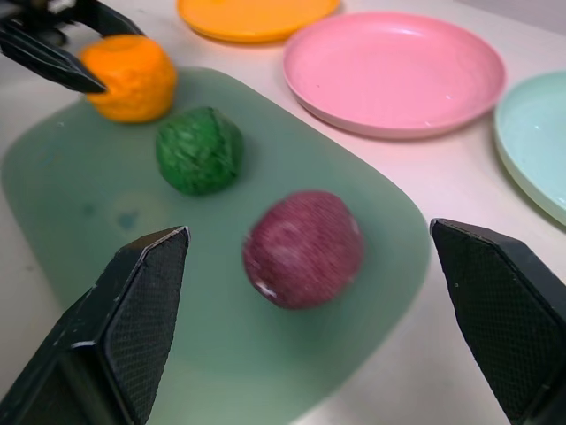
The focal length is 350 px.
The maroon fruit near x=303, y=250 measures 6.0 centimetres across.
Relative to the camera, the maroon fruit near x=303, y=250 sits at a depth of 16.1 centimetres.
